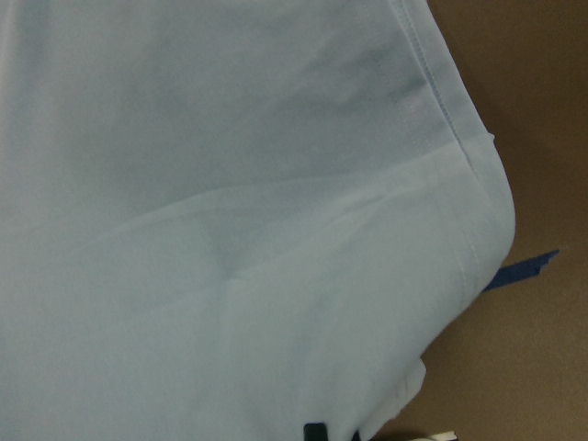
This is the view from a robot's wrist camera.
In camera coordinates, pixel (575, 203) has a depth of 8.5 in.
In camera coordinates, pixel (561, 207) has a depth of 8.6 in.
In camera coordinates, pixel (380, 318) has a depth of 7.8 in.
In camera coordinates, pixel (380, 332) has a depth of 7.7 in.
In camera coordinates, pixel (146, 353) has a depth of 9.8 in.
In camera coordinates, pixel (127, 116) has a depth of 10.2 in.
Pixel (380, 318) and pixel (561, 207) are 4.4 in apart.
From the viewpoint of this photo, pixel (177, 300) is 9.7 in away.
